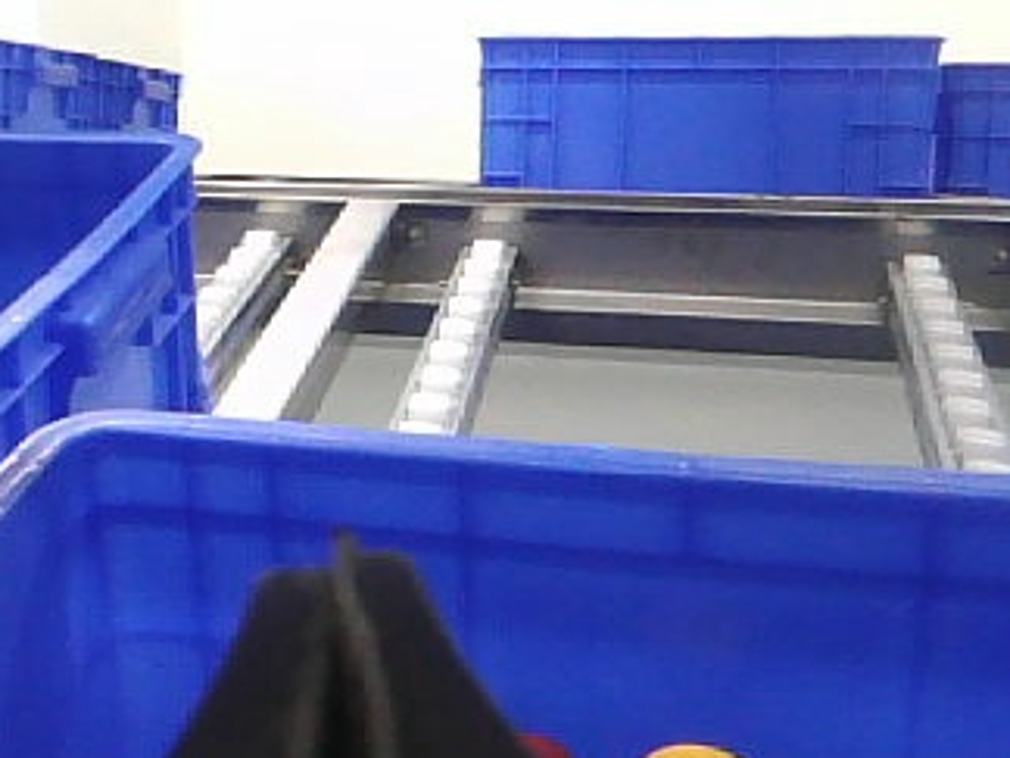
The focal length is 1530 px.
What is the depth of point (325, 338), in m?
0.955
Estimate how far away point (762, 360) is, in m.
1.121
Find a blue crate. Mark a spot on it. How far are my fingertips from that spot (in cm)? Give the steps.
Where the fingertips would meet: at (344, 679), depth ~ 11.7 cm
Blue crate: at (581, 113), depth ~ 150.3 cm
Forward = object depth - fingertip depth = 150.3 - 11.7 = 138.6 cm
Right of the fingertips ~ 26.8 cm
Down from the fingertips ~ -17.3 cm
Total distance = sqrt(forward**2 + right**2 + down**2) = sqrt(138.6**2 + 26.8**2 + (-17.3)**2) = 142.2 cm
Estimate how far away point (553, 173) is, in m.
1.522
